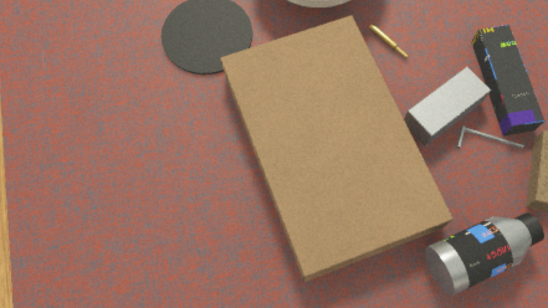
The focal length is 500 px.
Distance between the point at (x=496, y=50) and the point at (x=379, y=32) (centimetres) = 12.8
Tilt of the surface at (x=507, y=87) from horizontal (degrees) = 1
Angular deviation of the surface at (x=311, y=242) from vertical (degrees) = 90
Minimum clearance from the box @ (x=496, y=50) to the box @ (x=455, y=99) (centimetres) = 1.0
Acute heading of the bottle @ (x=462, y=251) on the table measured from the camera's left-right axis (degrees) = 23
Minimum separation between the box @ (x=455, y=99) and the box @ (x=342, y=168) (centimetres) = 1.1
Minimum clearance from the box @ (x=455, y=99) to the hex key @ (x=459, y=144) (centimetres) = 0.7
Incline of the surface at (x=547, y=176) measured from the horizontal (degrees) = 0
